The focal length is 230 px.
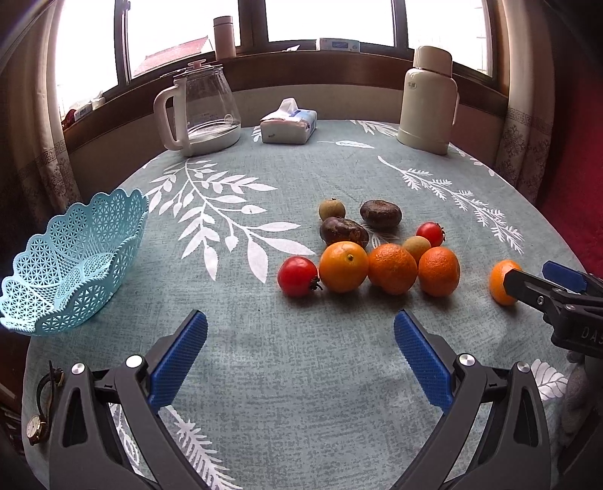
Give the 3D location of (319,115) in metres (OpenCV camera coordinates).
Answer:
(0.063, -0.410, 0.638)

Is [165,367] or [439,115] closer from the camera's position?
[165,367]

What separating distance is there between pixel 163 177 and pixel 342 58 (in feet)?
1.989

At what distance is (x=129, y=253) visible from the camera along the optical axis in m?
0.143

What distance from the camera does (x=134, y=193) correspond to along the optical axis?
211 mm

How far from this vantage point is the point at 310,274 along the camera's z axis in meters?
0.161

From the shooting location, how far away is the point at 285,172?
1.052ft

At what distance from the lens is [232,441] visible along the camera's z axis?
94 mm

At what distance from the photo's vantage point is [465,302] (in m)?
0.152

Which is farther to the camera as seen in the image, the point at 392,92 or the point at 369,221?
the point at 392,92

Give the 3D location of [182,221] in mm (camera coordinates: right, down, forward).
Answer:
(-138, -30, 249)

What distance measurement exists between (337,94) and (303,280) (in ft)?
2.198

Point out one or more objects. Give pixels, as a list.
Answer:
- basket [72, 260]

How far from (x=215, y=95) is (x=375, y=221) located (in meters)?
0.418

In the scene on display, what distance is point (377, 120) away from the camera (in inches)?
25.63

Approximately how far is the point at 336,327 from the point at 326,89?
69.4 centimetres

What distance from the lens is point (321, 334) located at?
0.144 meters

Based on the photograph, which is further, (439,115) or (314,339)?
(439,115)
